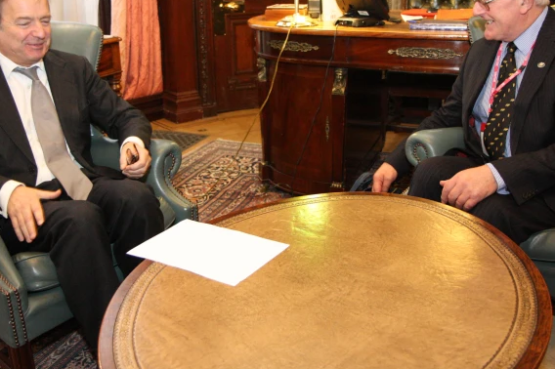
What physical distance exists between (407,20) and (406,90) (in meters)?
0.89

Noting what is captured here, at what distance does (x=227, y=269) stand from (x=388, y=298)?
0.35 metres

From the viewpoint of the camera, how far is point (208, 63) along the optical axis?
16.0 ft

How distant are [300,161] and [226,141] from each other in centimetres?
130

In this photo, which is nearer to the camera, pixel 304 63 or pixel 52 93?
pixel 52 93

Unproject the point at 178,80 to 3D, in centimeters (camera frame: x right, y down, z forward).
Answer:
(-77, -80, 474)

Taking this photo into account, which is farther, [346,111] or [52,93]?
[346,111]

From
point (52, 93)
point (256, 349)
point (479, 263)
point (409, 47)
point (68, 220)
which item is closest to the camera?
point (256, 349)

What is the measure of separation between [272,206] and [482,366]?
2.72ft

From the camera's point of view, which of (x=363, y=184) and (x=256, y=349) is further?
(x=363, y=184)

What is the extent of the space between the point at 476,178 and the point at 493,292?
66 cm

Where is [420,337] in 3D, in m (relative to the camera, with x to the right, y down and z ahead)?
(0.25, 0.27, 1.10)

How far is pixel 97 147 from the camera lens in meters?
2.23

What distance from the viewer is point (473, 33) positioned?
2393 mm

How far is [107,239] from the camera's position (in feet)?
5.74

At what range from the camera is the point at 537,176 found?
71.8 inches

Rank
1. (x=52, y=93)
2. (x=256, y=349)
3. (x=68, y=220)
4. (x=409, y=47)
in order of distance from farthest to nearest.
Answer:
1. (x=409, y=47)
2. (x=52, y=93)
3. (x=68, y=220)
4. (x=256, y=349)

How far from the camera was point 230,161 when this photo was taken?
385 centimetres

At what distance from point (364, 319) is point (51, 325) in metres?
0.99

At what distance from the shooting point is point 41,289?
170 centimetres

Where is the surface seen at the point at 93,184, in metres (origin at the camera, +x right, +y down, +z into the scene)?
(-0.60, 0.00, 2.00)

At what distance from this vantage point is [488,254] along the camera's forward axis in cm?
141

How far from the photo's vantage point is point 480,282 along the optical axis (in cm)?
129
